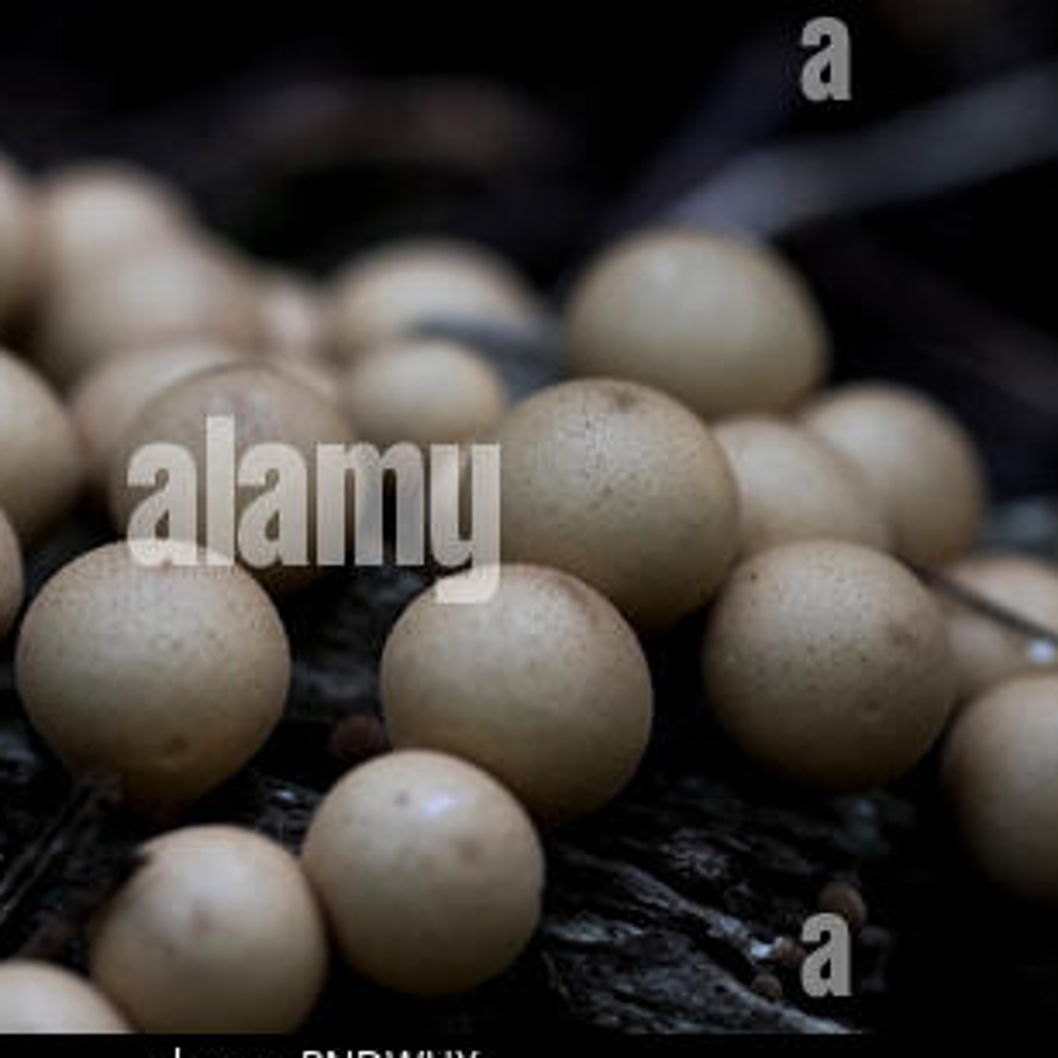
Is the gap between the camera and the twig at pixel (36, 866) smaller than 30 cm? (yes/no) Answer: yes
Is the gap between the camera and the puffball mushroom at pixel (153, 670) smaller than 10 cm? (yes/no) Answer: no
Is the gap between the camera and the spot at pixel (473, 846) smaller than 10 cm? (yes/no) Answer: no
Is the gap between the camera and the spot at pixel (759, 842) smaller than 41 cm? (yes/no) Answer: yes
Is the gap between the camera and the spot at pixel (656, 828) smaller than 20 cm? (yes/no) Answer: no
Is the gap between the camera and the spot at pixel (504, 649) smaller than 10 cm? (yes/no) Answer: no
